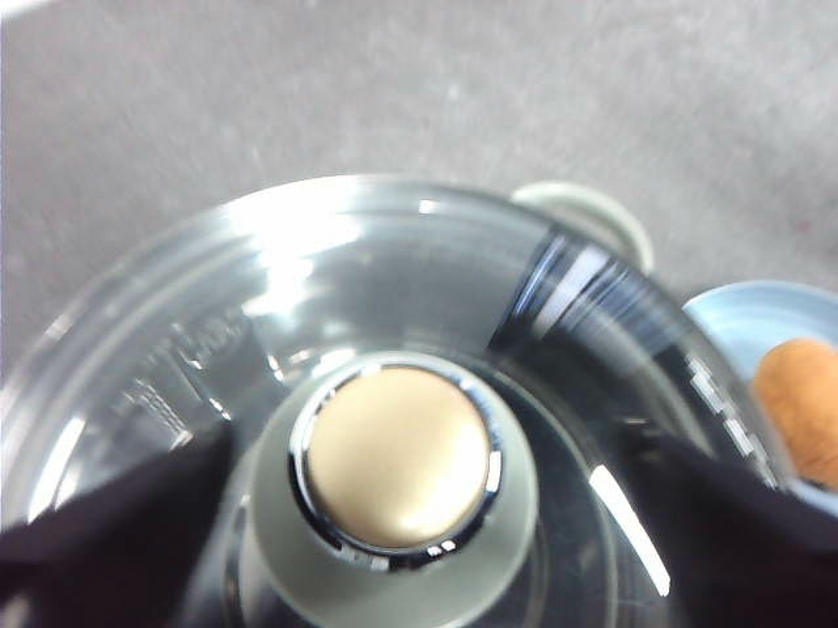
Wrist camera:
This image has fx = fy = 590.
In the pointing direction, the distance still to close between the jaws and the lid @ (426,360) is 1.4 centimetres.
